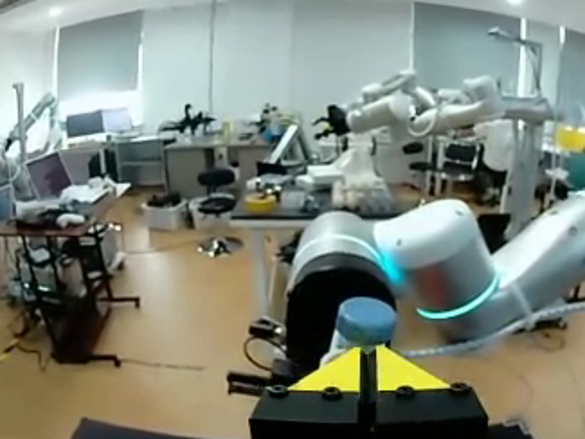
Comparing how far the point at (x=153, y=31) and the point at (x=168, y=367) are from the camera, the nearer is the point at (x=168, y=367).
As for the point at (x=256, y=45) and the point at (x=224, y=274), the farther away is the point at (x=256, y=45).
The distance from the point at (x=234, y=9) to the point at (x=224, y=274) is 3.60 m.
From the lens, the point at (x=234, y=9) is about 4.44 m away.
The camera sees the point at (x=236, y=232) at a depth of 3.37 m.
